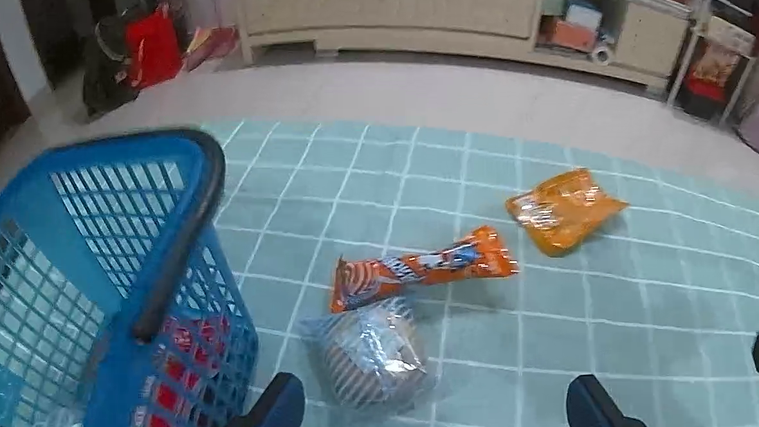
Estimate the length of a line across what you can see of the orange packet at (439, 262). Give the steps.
Actual size: about 10.4 cm
Edges: (334, 285), (506, 249)
Size in pixels = sqrt((506 - 334)^2 + (285 - 249)^2) = 176 px
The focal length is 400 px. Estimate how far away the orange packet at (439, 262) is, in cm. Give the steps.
Depth = focal length * actual size / size in pixels = 400 * 10.4 / 176 = 23.6 cm
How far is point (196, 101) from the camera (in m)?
1.177
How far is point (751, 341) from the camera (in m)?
0.227
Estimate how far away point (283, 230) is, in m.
0.265
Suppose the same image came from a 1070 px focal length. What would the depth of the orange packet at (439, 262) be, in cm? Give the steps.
Depth = focal length * actual size / size in pixels = 1070 * 10.4 / 176 = 63.2 cm
